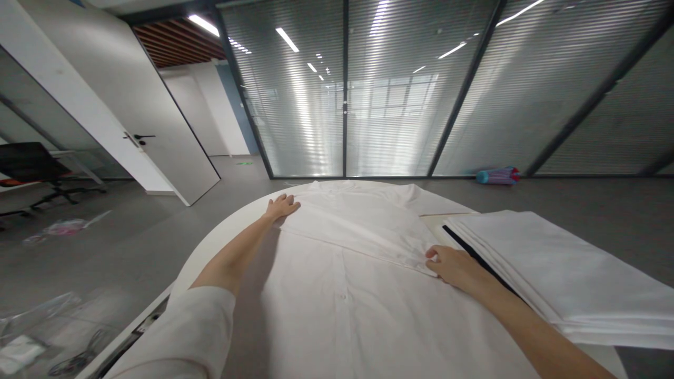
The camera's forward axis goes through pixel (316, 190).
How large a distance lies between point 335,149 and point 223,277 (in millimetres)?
4859

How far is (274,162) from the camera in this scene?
12.392 feet

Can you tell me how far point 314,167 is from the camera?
511.7 cm

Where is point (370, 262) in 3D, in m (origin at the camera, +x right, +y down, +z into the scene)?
(0.115, 0.206, 0.358)

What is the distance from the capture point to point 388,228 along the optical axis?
1.473 ft

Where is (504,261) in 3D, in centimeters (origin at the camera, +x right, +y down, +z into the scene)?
(30.3, 15.3, 26.9)

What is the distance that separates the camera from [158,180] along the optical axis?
1728 mm

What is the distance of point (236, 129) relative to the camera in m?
3.58

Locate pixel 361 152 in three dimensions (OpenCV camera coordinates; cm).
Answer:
(112.1, -127.0, 428.3)

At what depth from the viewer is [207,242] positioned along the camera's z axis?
46.6cm

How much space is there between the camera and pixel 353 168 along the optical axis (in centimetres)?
404.0

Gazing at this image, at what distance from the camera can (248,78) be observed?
6.895 ft

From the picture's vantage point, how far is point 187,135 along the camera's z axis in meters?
2.08

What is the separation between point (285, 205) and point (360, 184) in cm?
33.7
